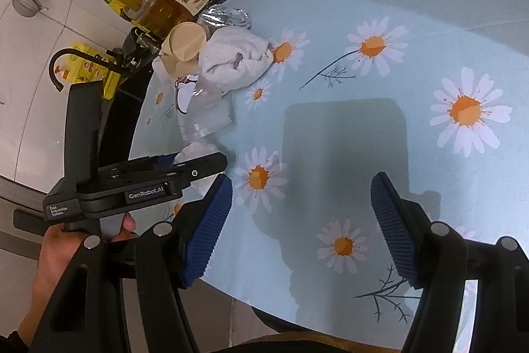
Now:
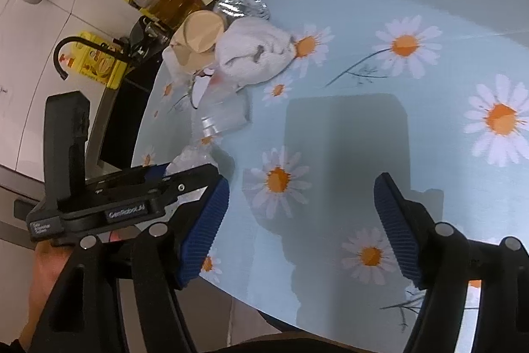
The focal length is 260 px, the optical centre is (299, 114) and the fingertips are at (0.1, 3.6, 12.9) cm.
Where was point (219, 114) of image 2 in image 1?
[206, 118]
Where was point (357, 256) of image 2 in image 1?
[330, 246]
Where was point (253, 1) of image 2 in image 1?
[235, 11]
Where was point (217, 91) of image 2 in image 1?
[202, 97]
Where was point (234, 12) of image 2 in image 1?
[217, 22]
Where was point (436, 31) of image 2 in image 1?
[403, 30]
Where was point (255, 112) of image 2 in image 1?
[239, 115]
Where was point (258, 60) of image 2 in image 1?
[237, 67]
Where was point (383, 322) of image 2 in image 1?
[360, 311]
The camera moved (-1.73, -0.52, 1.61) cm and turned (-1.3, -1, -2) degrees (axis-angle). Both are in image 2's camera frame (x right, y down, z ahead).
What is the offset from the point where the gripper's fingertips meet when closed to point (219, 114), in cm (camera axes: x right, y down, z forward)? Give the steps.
Same point in image 1: (206, 118)
Lens distortion: too large to triangulate
Depth ≈ 23.6 cm
Right of the camera ≈ -7.5 cm
Down from the camera ≈ 0.1 cm
Offset = (right, down, depth) - fingertips = (-7.5, 0.1, 23.6) - (0.1, 3.6, 12.9) = (-7.6, -3.5, 10.7) cm
If I closed now, would that point be between the fingertips? no
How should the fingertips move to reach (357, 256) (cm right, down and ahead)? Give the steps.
Same point in image 1: (330, 246)
Lens distortion: too large to triangulate
Depth ≈ 16.0 cm
Right of the camera ≈ 4.1 cm
Down from the camera ≈ 10.0 cm
Offset = (right, down, depth) - fingertips = (4.1, 10.0, 16.0) - (0.1, 3.6, 12.9) = (4.0, 6.4, 3.1) cm
If I closed now, would that point be between the fingertips? no
